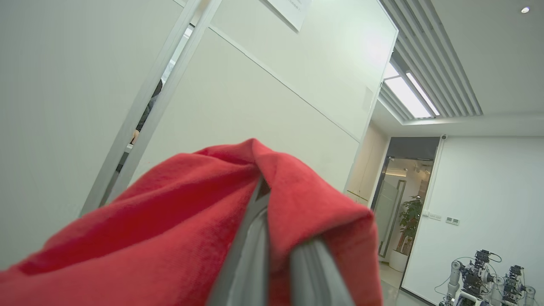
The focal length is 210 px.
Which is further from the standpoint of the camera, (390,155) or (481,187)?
(390,155)

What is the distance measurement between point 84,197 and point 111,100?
0.982 feet

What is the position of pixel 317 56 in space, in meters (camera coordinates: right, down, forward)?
(0.258, -0.526, 1.111)

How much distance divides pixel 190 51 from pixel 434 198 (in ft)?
15.472

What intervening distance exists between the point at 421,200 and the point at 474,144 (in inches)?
52.01

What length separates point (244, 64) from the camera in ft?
2.857

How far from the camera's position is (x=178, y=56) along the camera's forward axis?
2.347 feet

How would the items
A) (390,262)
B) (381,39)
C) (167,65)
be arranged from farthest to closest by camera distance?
(390,262), (381,39), (167,65)

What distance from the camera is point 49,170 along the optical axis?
549mm

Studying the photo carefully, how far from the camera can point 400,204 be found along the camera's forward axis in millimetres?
4206

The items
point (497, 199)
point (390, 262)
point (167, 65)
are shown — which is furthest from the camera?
point (390, 262)

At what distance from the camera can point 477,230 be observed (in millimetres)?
3231

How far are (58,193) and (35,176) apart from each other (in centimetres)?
6.9

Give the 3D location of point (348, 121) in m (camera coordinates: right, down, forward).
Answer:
(0.498, -0.205, 1.309)

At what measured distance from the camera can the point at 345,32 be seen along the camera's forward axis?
1238 mm

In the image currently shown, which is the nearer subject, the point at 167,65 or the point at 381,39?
the point at 167,65

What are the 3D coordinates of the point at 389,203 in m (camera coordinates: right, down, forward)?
(2.510, 1.036, 4.297)

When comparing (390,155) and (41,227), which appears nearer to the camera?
(41,227)

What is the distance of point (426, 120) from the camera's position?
136.50 inches

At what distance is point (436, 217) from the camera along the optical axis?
371.9 cm

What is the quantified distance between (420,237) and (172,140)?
177.95 inches

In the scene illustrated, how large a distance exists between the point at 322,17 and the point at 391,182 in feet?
13.769

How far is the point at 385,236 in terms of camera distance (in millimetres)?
4206
